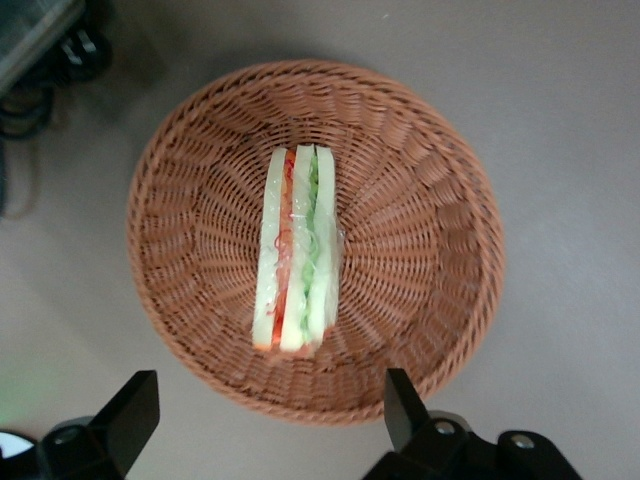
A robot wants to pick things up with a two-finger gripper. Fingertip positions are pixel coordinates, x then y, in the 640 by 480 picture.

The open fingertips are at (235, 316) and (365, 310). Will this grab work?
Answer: Yes

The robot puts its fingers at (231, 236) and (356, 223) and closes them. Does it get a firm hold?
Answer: No

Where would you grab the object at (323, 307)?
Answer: [[230, 296], [363, 295]]

